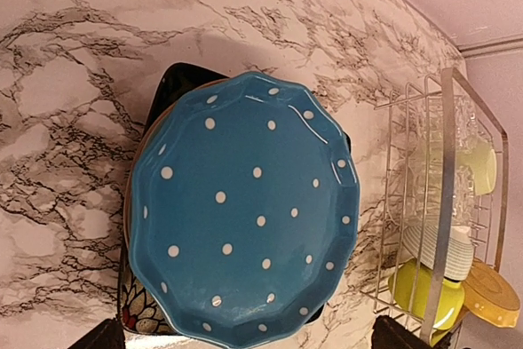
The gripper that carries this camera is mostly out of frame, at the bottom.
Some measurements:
How far does the arm still need to advance before the fingertips are even with the blue plate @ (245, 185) in meters?
0.125
If I want the fingers aimed exactly at the blue plate, how do I shift them without going forward in meters? Use signs: + is right and down.
(-0.001, -0.001)
